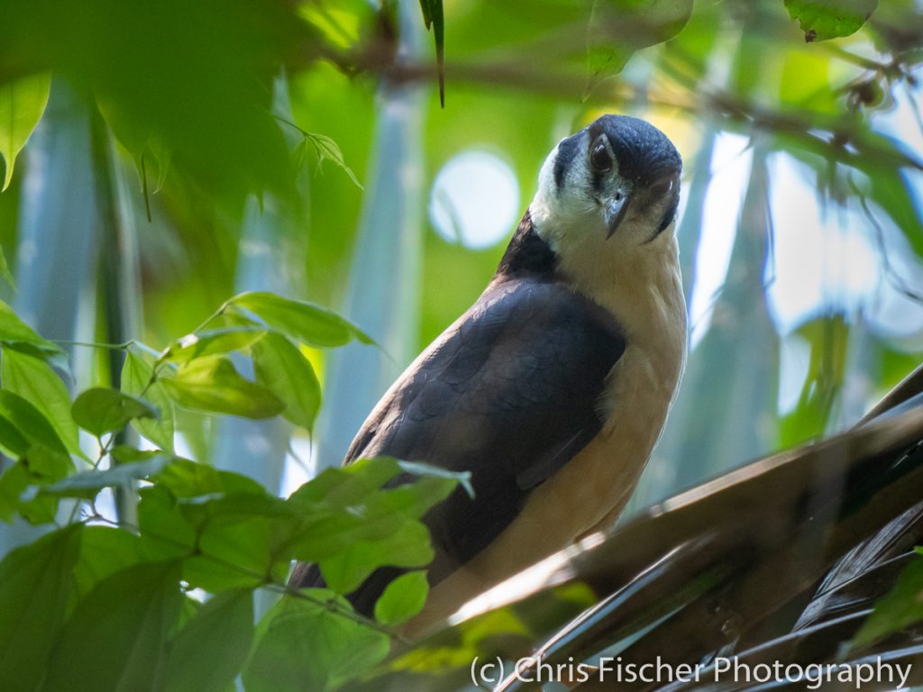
> From where this photo was taken, how far away is the backlit leaf @ [300, 318] in mm? No need to be exact.
599 mm
> How far is point [588, 386] from where the picture was taken in mm? No need to be exact.
881 mm
> How far from the camera would you say point [576, 351] is in mm? No need to be exact.
896 mm
> How far does point [588, 386] sit from the backlit leaf @ [300, 318] in mm? No need to be exact.
312 mm
> distance camera point [84, 31]
(Unit: mm) No need to be exact.
410 mm
> Tell me how far into the scene point [221, 165] sits, measured from the camera. (Unit: mm) No need to be exact.
420 mm
